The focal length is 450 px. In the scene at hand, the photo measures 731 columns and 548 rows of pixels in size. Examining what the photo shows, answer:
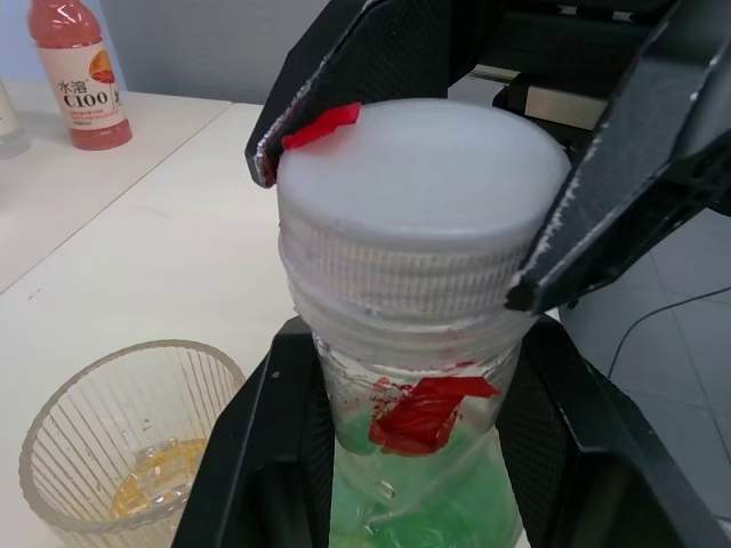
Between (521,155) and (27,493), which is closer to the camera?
(521,155)

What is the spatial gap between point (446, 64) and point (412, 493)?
0.275 feet

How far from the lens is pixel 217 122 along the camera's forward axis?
0.566 metres

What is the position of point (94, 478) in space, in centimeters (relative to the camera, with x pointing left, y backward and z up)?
(10.1, -16.5, -7.7)

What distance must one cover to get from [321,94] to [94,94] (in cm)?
51.8

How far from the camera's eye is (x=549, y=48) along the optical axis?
0.286 ft

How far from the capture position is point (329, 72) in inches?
2.53

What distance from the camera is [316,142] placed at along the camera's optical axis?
0.205 feet

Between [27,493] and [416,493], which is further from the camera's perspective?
[27,493]

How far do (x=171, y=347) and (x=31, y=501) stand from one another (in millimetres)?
63

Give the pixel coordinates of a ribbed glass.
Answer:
[127, 446]

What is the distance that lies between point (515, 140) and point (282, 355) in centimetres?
4.7

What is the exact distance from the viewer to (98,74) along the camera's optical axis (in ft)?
1.525

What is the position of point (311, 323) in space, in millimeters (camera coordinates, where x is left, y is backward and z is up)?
(7, -62, -7)

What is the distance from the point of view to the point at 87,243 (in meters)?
0.370

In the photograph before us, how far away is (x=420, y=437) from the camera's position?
0.066 m

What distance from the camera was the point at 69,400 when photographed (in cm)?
15.7

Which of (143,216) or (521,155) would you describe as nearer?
(521,155)

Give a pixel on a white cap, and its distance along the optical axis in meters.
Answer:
(423, 188), 0.056 meters
